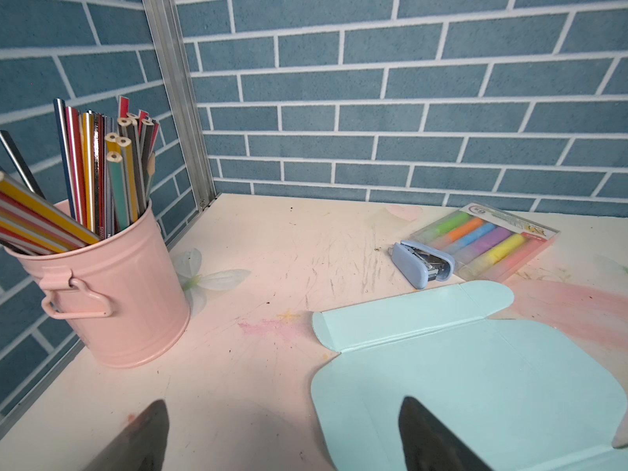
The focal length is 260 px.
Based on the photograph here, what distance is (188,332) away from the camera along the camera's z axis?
241 mm

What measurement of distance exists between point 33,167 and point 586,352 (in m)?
0.522

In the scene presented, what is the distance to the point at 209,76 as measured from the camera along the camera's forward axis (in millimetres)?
437

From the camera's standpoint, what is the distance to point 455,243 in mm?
341

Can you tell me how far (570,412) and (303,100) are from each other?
1.448 ft

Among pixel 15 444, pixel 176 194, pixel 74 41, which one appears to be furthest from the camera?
pixel 176 194

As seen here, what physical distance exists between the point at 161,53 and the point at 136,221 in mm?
346

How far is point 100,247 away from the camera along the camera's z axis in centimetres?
15.6

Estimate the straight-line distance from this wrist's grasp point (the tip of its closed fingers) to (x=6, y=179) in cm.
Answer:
14.9

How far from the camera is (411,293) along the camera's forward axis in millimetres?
294

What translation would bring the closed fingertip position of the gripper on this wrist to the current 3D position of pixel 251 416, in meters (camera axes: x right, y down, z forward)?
(-0.034, 0.069, 0.096)

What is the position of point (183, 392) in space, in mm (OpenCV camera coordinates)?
(-106, 119, 195)

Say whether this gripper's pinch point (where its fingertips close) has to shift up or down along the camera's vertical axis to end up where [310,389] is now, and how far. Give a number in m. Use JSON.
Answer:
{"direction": "down", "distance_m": 0.057}

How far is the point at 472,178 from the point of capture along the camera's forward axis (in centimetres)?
46.3

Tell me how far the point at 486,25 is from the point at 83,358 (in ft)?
1.843

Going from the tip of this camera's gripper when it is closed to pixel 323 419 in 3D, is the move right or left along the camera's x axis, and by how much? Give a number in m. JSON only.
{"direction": "right", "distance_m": 0.019}

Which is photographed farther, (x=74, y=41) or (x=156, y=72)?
(x=156, y=72)

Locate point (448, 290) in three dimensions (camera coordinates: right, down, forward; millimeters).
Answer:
(140, 57, 298)

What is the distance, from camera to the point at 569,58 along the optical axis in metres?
0.379

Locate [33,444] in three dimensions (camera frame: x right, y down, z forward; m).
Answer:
(-0.204, 0.141, 0.157)

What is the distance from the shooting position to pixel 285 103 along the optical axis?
442 mm

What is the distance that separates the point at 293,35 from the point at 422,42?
17.3cm

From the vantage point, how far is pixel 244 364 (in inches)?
8.57

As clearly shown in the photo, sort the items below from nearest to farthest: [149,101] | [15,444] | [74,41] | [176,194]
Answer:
[15,444]
[74,41]
[149,101]
[176,194]

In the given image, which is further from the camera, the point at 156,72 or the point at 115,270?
the point at 156,72

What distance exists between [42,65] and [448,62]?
46.5 centimetres

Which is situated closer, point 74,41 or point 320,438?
point 320,438
